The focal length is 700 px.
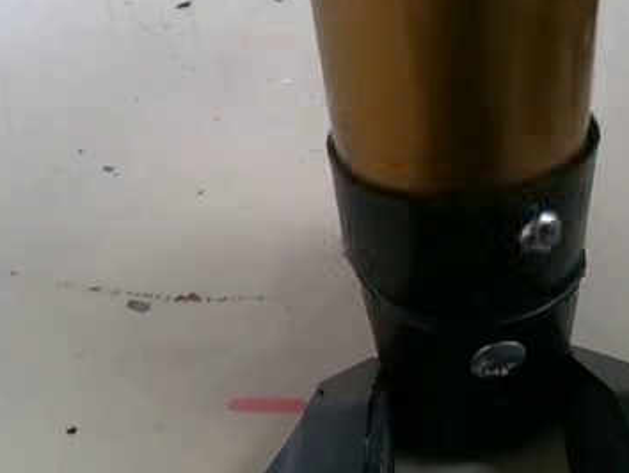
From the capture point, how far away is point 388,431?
0.262ft

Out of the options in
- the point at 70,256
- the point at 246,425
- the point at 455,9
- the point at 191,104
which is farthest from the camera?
the point at 191,104

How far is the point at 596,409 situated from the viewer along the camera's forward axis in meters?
0.074

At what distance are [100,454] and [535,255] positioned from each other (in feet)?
0.220

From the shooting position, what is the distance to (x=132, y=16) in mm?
189

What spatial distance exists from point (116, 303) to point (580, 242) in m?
0.078

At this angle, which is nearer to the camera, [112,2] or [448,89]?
[448,89]

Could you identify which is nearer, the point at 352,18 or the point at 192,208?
the point at 352,18

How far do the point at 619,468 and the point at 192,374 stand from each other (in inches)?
2.56

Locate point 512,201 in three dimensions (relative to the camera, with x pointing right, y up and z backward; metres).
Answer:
(0.019, 0.003, -0.067)

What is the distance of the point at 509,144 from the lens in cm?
6.4

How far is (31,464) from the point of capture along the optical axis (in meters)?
0.101

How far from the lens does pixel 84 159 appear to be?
150 millimetres

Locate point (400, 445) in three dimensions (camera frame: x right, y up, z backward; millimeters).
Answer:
(12, -28, -93)

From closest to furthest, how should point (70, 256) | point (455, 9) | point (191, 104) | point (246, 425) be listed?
1. point (455, 9)
2. point (246, 425)
3. point (70, 256)
4. point (191, 104)

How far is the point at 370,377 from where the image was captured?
0.085m

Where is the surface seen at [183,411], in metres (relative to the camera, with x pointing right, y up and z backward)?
(-0.019, -0.026, -0.104)

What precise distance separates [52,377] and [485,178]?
7.8 cm

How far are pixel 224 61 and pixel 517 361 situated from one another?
11.6cm

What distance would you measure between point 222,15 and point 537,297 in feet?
0.449

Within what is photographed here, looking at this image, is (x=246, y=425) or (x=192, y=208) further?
(x=192, y=208)

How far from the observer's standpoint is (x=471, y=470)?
9.0 centimetres

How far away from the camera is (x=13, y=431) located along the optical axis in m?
0.106
